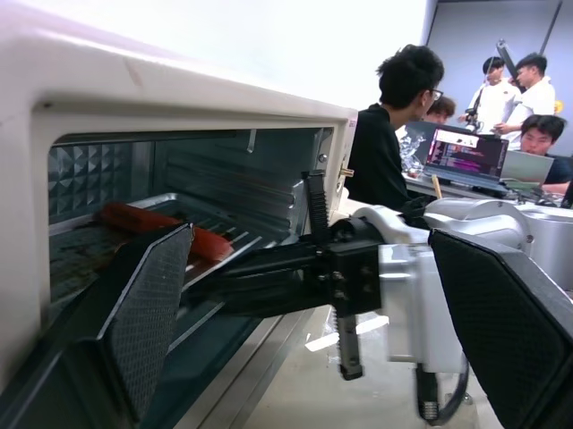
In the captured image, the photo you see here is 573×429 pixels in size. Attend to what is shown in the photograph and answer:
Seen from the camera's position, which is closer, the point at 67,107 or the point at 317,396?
the point at 67,107

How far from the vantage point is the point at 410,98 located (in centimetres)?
105.3

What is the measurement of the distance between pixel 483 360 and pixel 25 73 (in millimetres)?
110

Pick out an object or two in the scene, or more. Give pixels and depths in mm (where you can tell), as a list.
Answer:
- silver sausage tray (80,256): 274 mm
- red sausage (147,222)

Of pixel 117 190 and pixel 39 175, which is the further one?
pixel 117 190

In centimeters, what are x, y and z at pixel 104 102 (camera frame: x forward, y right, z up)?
(8.6, -4.5, 2.8)

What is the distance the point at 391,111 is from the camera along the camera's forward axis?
1.089m

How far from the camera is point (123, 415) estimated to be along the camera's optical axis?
0.210ft

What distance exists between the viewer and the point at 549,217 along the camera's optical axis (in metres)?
0.221

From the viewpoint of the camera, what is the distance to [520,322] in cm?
6.5

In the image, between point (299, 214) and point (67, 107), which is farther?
point (299, 214)

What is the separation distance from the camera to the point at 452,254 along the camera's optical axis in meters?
0.091

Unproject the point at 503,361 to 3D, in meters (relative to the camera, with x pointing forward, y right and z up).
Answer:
(0.070, 0.043, -0.029)

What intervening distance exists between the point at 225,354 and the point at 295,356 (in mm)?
57

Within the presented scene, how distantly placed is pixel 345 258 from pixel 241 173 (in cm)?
22.1

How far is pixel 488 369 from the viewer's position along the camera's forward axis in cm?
7.4

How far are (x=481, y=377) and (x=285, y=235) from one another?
0.291 meters

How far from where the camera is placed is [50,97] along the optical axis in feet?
0.238
